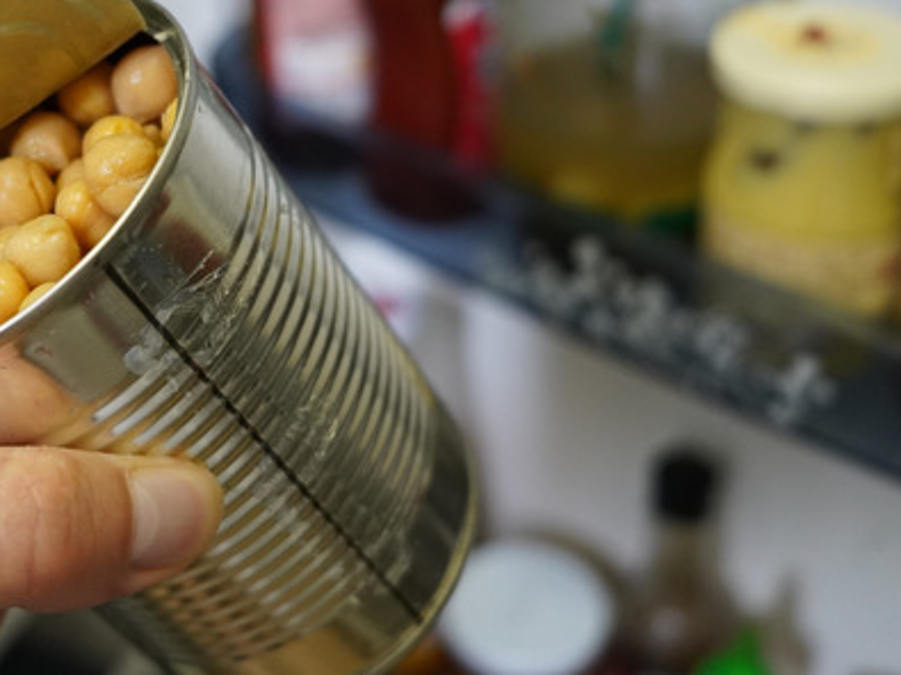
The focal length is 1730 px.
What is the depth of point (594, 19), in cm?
47.8
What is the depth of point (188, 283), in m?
0.295
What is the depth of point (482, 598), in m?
0.642
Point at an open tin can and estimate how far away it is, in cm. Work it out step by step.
Pixel: (220, 400)
Edges: (76, 270), (425, 625)
Size in pixels = √((425 − 76)² + (625 − 270)²) = 498 px
True size ≈ 9.3 cm
Depth = focal length × true size ÷ size in pixels = 1730 × 9.3 ÷ 498 = 32.3 cm
